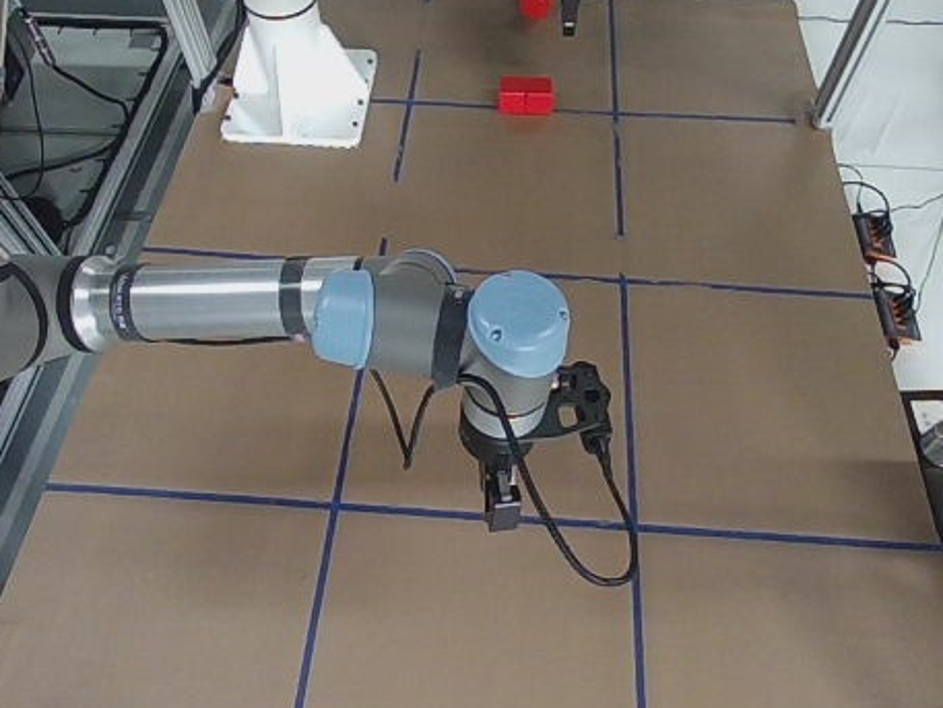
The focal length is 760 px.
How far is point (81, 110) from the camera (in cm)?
252.2
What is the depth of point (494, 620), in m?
0.94
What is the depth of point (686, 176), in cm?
137.0
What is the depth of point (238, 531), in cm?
100.4
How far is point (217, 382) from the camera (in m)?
1.13
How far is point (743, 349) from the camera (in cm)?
116.4
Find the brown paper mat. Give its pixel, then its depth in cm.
(304, 587), 96.5 cm
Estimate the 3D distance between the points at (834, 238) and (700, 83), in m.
0.43
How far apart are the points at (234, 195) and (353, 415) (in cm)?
49.7
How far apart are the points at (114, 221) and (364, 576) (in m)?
1.76
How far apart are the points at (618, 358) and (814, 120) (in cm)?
65.8
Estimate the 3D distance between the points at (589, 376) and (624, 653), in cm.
42.3
